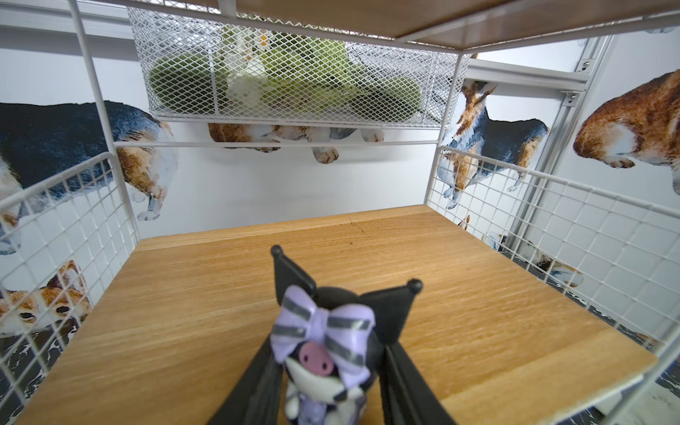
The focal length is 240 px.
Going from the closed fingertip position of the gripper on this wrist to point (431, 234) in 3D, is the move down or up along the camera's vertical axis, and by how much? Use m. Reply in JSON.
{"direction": "up", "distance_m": 0.027}

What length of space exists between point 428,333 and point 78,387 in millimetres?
163

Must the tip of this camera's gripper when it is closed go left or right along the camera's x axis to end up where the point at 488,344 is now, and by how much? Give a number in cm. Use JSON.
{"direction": "right", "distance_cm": 8.3}

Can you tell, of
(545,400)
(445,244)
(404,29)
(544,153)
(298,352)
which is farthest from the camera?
(544,153)

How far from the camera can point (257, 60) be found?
0.791 feet

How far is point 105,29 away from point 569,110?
2.847 ft

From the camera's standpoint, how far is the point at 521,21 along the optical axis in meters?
0.142

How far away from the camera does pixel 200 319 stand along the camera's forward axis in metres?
0.132

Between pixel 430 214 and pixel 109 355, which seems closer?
pixel 109 355

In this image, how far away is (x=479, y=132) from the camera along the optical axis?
21.09 inches

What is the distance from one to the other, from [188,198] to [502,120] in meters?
0.668

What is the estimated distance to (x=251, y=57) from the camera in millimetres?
239

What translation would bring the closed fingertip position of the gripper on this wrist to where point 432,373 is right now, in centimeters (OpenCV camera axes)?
(4.7, 2.3, 1.7)

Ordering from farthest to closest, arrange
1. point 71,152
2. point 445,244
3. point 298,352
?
1. point 71,152
2. point 445,244
3. point 298,352

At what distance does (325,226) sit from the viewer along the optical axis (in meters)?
0.230

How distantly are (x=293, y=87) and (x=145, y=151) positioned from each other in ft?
0.841

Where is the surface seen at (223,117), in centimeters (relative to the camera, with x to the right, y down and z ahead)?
(-11.7, -9.0, 25.6)

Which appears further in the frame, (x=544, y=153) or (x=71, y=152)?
(x=544, y=153)

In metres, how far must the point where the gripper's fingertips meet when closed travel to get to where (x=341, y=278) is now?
0.072

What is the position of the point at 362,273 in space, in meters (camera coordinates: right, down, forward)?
(0.022, 0.045, 0.172)

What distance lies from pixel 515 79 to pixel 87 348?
2.191 ft

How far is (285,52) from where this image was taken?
0.812ft

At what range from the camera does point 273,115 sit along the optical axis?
270mm

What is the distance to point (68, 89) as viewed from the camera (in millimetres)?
301

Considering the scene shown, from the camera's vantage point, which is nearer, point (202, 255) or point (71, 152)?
point (202, 255)

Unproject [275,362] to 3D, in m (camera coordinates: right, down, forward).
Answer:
(-0.018, 0.045, 0.073)

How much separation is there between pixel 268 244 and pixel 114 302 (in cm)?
9.8
